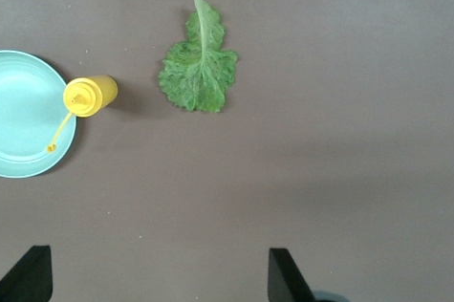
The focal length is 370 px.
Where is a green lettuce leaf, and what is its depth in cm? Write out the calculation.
Location: (197, 76)
Endpoints: (181, 106), (222, 25)
Span in the image = sqrt((222 - 181)^2 + (106 - 25)^2) = 91 px
Real span ≈ 14.0 cm
Depth = focal length * real span / span in the image = 370 * 14.0 / 91 = 56.9 cm
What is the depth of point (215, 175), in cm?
61.3
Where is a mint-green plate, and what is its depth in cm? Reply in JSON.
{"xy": [6, 110], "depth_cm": 58.3}
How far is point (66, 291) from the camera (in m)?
0.645
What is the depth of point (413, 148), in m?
0.612
